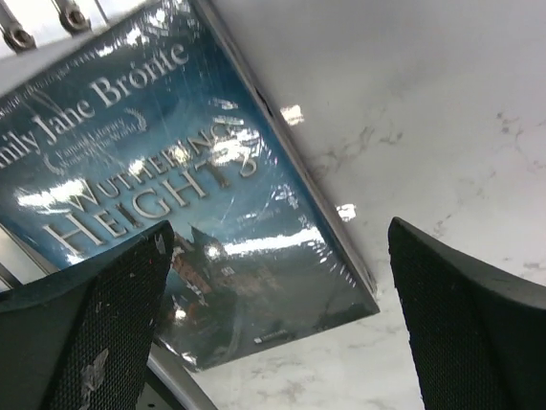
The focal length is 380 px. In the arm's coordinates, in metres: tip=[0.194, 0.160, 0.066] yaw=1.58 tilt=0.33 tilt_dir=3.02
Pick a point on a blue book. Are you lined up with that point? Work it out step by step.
Blue book: at (146, 127)
Spot straight below the gripper: (278, 179)
Error right in the picture ≈ -0.057 m
Error up in the picture ≈ 0.030 m
Picture right, in the arm's axes = (cos(yaw), sin(yaw)) = (cos(1.58), sin(1.58)) = (-0.009, 1.000)
Picture up, in the arm's axes = (-sin(yaw), cos(yaw)) = (-1.000, -0.009)
Move = error right * picture right + error up * picture up = -0.057 * (-0.009, 1.000) + 0.030 * (-1.000, -0.009) = (-0.029, -0.057) m
Goal = tip + move = (0.194, 0.160) + (-0.029, -0.057) = (0.165, 0.103) m
Distance to move = sqrt((-0.029)^2 + (-0.057)^2) = 0.064 m
Lined up (within 0.02 m)? 0.064 >= 0.02, so no
